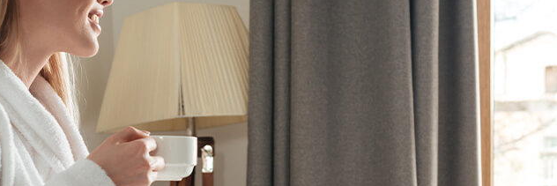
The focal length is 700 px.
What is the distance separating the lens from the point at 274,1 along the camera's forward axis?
7.06 feet

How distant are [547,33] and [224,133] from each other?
109 centimetres

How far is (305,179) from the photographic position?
2064mm

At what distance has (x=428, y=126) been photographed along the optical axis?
205cm

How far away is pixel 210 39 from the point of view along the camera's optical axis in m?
1.92

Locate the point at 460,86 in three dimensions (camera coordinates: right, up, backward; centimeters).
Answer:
(54, 2, -212)

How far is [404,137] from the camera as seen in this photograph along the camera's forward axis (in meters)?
2.03

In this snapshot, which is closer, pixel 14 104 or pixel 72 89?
pixel 14 104

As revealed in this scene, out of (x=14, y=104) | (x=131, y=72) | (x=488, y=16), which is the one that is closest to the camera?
(x=14, y=104)

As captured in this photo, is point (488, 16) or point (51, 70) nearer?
point (51, 70)

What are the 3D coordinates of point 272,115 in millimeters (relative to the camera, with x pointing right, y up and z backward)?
(-19, -67, -2144)

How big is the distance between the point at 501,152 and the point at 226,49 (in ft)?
3.21

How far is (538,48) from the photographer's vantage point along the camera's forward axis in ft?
7.48

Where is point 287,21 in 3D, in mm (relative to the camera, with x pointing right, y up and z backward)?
(27, 218, -2140)

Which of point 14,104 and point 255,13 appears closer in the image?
point 14,104

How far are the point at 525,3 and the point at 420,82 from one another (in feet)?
1.68

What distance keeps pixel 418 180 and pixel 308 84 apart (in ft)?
1.40

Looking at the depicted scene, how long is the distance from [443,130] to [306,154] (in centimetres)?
44

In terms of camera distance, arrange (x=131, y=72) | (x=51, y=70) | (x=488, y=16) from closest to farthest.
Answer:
(x=51, y=70), (x=131, y=72), (x=488, y=16)

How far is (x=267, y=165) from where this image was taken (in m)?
2.11

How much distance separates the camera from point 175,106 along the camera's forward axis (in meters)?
1.82

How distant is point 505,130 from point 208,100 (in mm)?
1018

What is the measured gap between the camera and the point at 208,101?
1854mm
